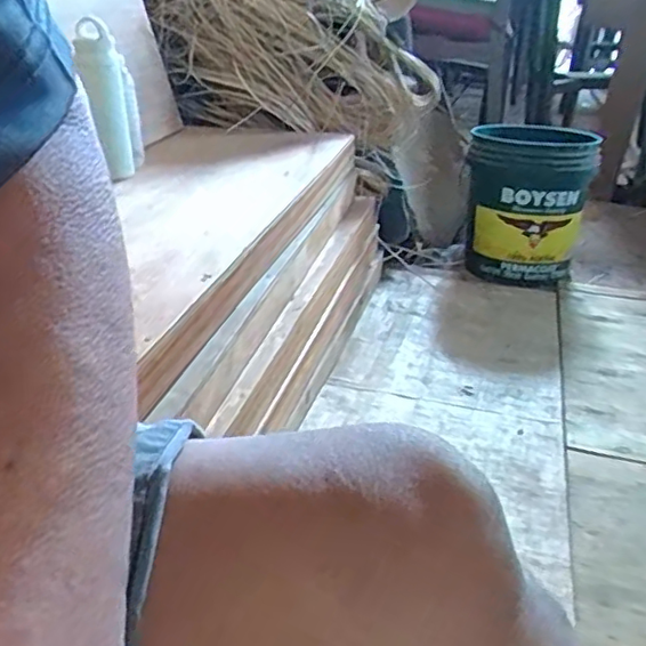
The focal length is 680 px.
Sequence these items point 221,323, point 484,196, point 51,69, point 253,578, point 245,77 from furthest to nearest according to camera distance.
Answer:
point 484,196 > point 245,77 > point 221,323 > point 253,578 > point 51,69

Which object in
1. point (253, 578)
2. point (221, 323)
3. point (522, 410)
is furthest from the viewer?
point (522, 410)

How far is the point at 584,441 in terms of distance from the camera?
1055 mm

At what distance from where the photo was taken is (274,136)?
1.45 metres

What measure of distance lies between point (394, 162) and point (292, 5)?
1.357 ft

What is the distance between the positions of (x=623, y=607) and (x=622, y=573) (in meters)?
0.04

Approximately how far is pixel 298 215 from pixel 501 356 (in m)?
0.48

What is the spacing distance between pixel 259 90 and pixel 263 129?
3.14 inches

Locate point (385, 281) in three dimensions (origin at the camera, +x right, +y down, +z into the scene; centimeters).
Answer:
(14.2, -9.5, 155.7)

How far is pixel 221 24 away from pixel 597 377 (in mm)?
1051

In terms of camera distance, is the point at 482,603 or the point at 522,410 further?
the point at 522,410

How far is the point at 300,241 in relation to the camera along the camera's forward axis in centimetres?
110.4

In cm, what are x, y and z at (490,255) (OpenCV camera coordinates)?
(41.7, -17.0, 170.2)

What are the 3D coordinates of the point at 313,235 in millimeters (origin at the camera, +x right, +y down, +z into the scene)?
(-17, -149, 1165)

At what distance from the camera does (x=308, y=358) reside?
1.02 metres

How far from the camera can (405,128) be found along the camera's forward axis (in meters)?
1.55

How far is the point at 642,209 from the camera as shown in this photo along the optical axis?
234.6 centimetres

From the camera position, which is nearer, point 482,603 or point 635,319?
point 482,603

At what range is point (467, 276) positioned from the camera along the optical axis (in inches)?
64.50

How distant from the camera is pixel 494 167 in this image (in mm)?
1704

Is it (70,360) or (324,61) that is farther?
(324,61)

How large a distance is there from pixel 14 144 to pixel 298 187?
0.99 meters

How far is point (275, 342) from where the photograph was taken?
3.099 ft
